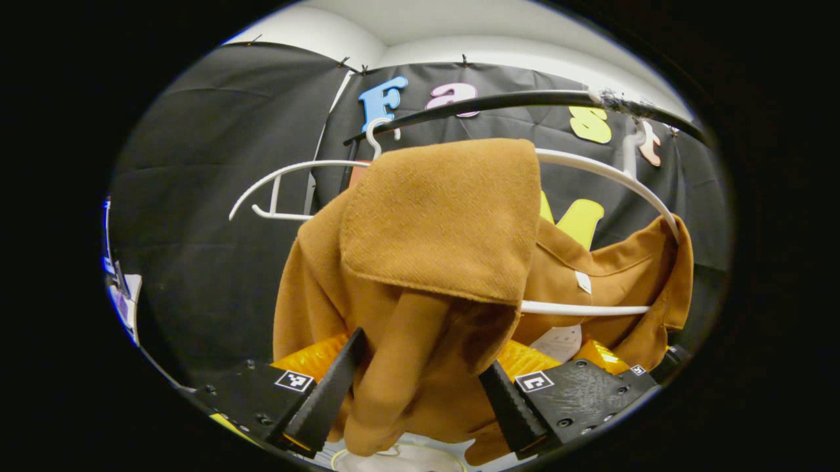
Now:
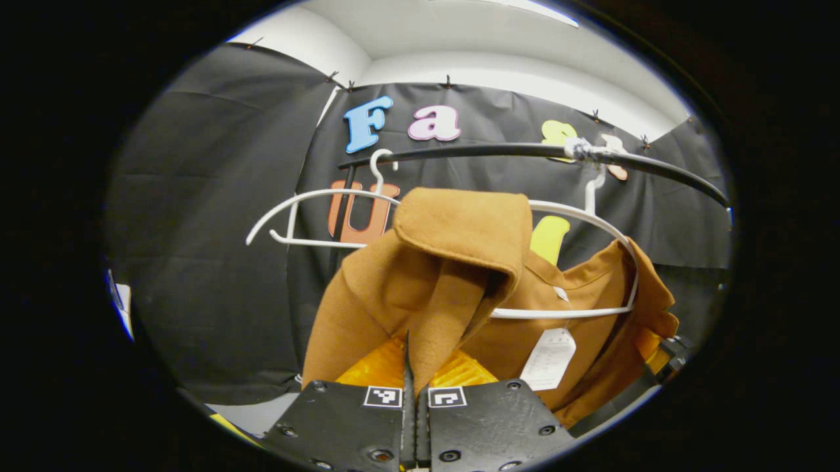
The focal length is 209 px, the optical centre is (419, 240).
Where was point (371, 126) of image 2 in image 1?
[387, 105]
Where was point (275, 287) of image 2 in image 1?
hidden
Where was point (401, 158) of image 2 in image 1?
[400, 124]
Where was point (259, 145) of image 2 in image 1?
[271, 130]
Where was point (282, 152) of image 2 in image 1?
[296, 136]
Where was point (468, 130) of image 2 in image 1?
hidden
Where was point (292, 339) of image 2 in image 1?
hidden
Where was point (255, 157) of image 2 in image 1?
[268, 143]
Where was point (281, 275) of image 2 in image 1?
hidden
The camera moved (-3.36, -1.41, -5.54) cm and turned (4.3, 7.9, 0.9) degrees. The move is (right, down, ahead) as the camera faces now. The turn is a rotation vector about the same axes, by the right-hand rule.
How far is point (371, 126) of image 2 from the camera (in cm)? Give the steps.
In image 1: (387, 105)
Lens distortion: too large to triangulate
Estimated depth ~ 79.9 cm
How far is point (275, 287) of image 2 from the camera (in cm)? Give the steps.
In image 1: hidden, so can't triangulate
Estimated depth ~ 74.9 cm
